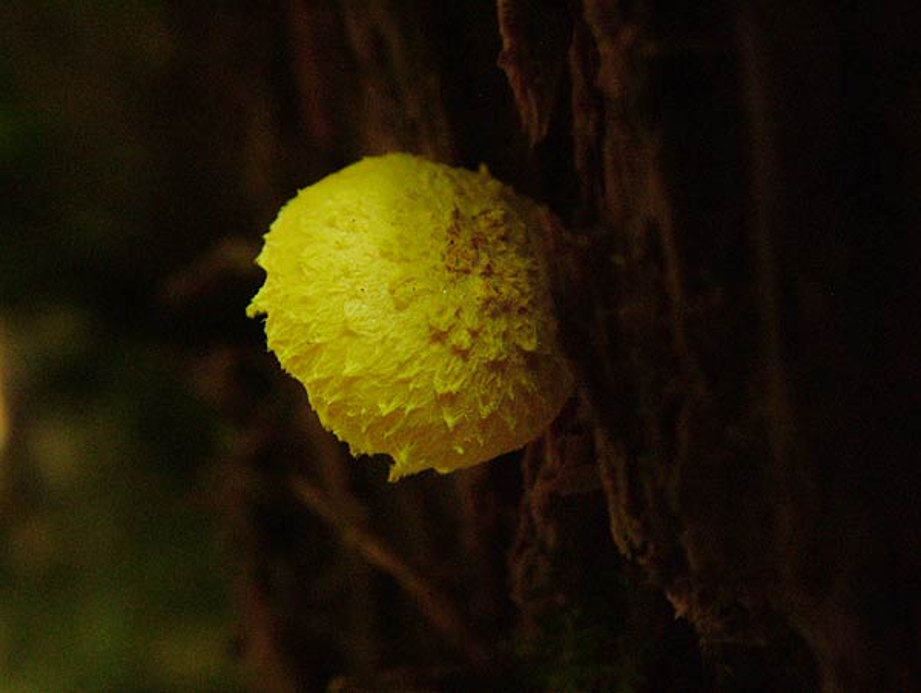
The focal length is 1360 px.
the mushroom cap at 416,311 - width - 2.9 cm
estimated depth of the mushroom cap at 416,311 - 11.8 cm
